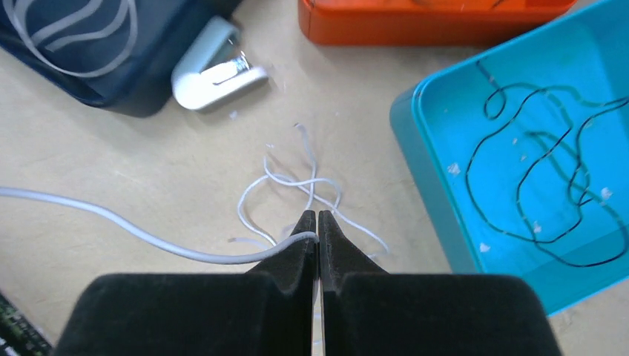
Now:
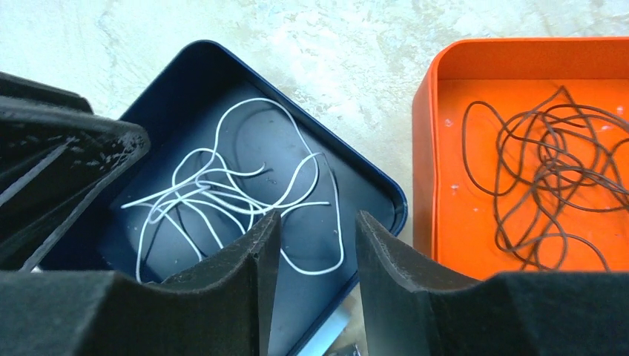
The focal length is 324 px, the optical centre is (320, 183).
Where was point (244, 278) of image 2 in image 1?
on the gripper
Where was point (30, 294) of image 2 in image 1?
on the gripper
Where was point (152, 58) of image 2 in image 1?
out of view
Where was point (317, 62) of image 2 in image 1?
out of view
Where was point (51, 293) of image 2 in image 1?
on the gripper
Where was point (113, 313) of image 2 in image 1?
on the gripper
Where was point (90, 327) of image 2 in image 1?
on the gripper
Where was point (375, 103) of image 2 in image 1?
out of view
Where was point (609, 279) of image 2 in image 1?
on the gripper
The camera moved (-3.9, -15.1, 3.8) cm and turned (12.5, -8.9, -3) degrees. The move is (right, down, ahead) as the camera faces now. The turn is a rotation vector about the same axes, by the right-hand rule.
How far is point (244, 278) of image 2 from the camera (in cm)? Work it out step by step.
Same point in image 1: it moves with the camera, so can't triangulate
Estimated depth ≈ 7.9 cm
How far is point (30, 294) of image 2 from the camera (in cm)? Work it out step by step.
Same point in image 1: it moves with the camera, so can't triangulate
Estimated depth ≈ 3.3 cm
